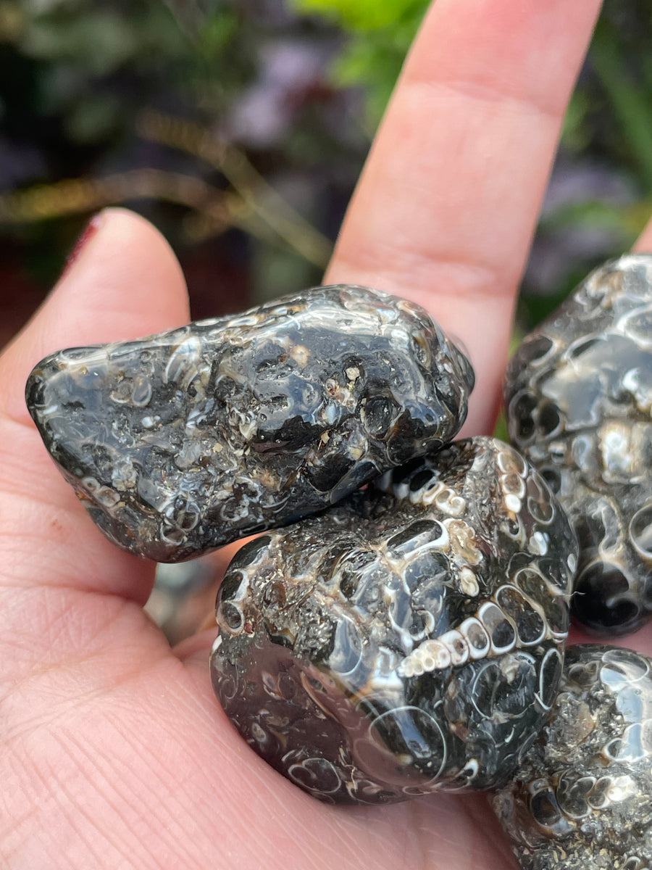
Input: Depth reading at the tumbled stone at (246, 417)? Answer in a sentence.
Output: The range from the camera to the tumbled stone at (246, 417) is 111 millimetres.
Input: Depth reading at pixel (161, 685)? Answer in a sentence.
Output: The range from the camera to pixel (161, 685) is 115 millimetres.
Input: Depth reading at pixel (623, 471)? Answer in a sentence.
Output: The range from the camera to pixel (623, 471) is 121 millimetres.
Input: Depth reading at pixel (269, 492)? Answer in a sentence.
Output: The range from the camera to pixel (269, 492) is 113 millimetres.
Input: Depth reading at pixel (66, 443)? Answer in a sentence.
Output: The range from the camera to pixel (66, 443) is 113 millimetres.
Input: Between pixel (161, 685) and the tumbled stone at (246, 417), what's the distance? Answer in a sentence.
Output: Measured point to point, pixel (161, 685) and the tumbled stone at (246, 417) are 27 millimetres apart.
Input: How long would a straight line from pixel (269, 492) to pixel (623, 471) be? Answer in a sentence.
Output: The actual distance between pixel (269, 492) and pixel (623, 471) is close to 35 millimetres.
